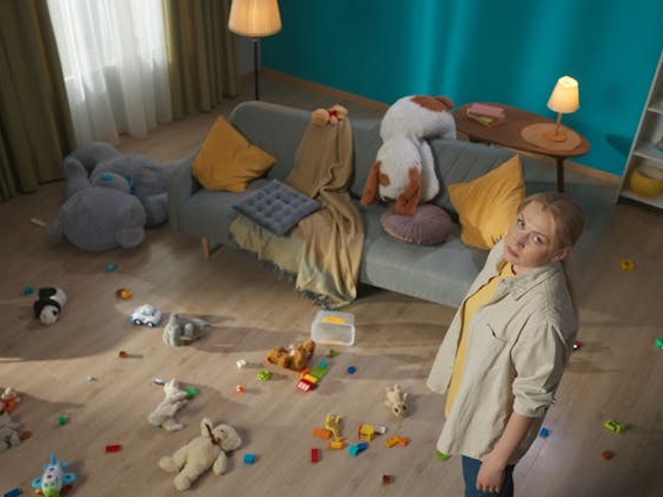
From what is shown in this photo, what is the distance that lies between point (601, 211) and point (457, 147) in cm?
138

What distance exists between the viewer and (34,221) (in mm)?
4180

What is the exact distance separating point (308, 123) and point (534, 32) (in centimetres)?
183

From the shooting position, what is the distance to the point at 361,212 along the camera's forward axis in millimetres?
3740

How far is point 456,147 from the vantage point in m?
3.69

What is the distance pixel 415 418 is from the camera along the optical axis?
120 inches

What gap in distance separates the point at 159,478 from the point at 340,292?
1276 mm

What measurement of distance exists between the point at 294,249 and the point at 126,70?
230 centimetres

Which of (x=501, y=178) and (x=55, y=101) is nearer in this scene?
(x=501, y=178)

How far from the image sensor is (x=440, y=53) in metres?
5.20

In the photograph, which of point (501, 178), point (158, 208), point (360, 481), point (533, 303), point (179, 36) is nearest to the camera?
point (533, 303)

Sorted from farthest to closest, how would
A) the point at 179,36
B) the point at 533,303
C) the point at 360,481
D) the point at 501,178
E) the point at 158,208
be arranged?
1. the point at 179,36
2. the point at 158,208
3. the point at 501,178
4. the point at 360,481
5. the point at 533,303

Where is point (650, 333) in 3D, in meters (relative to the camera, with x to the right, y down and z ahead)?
(1.59, 0.42, 3.57)

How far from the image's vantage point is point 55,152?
14.9 feet

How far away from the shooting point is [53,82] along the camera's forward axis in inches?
175

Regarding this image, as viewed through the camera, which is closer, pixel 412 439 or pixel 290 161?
pixel 412 439

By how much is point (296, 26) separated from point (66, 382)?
3772 millimetres

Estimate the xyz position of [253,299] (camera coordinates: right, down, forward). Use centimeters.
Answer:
(-41, 27, 368)

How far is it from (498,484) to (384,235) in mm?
1736

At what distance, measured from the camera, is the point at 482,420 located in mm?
1993

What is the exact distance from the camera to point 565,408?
313 cm

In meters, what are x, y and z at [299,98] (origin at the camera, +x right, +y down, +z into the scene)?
(-0.26, -1.24, 5.85)

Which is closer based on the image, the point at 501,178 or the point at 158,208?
the point at 501,178
